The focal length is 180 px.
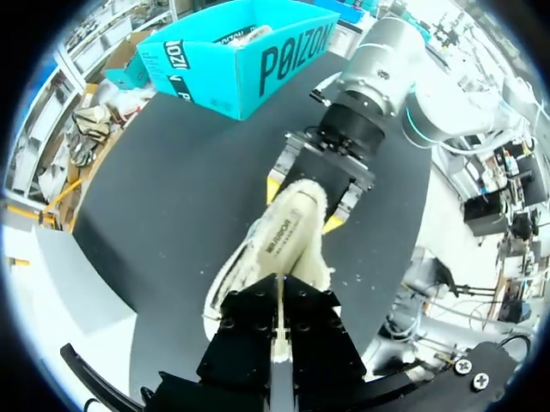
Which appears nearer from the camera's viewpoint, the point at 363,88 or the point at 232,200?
the point at 363,88

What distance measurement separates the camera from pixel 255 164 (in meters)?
0.282

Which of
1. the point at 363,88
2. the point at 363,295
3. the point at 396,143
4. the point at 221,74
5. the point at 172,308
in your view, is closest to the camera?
the point at 363,88

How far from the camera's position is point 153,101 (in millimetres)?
282

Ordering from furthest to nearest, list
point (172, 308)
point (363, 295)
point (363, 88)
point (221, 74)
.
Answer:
point (363, 295) > point (172, 308) > point (221, 74) > point (363, 88)

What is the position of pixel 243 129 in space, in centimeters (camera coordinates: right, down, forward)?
(-6.4, -14.4, 29.2)

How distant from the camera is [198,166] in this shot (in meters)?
0.268

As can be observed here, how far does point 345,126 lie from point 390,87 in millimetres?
87

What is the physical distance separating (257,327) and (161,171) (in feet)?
0.972

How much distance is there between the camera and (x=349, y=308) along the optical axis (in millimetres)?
257

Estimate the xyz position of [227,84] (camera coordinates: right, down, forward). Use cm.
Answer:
(-7.6, -18.3, 20.8)

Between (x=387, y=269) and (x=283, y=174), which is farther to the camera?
(x=387, y=269)

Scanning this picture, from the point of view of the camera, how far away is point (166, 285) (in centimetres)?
22.4

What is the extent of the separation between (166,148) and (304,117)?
0.265 metres

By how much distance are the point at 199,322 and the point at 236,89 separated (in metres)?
0.352

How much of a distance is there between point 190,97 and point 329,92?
30.4cm

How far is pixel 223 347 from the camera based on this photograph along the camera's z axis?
54 millimetres

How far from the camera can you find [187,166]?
0.871ft

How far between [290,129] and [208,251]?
0.248m

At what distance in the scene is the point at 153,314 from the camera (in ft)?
0.682

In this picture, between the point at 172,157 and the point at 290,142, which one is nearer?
the point at 290,142

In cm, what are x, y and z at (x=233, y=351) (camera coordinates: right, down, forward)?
(-1.8, 5.4, 5.3)

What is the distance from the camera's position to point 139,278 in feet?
0.713
